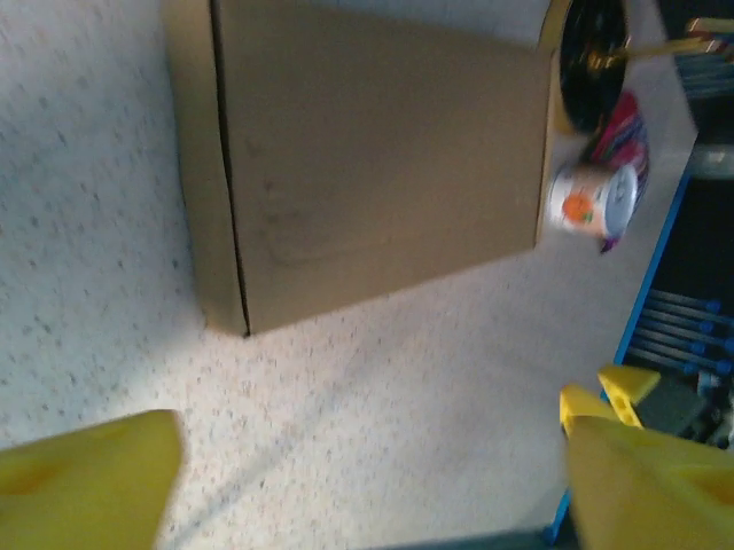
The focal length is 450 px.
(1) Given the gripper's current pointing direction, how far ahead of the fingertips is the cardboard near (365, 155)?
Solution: roughly 18.3 centimeters
